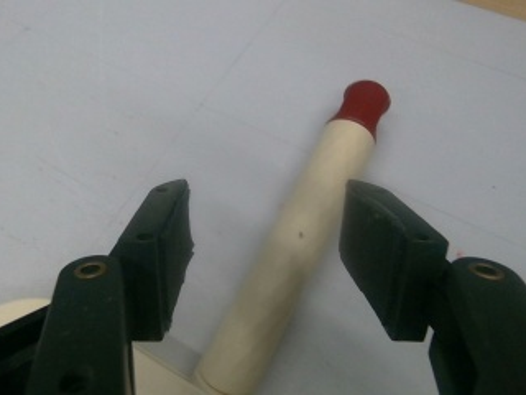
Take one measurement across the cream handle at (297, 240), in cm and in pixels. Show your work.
Actual size ~ 2.2 cm
Edge pixels: (271, 227), (322, 253)
Size in the image = sqrt((322 - 271)**2 + (253 - 227)**2) = 57 px
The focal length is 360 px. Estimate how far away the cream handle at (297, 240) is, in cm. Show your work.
Depth = focal length * actual size / size in the image = 360 * 2.2 / 57 = 13.9 cm
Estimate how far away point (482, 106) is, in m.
0.18
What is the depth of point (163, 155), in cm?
16.8
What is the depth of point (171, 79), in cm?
19.0
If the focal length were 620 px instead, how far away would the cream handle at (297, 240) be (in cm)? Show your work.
Depth = focal length * actual size / size in the image = 620 * 2.2 / 57 = 23.9 cm
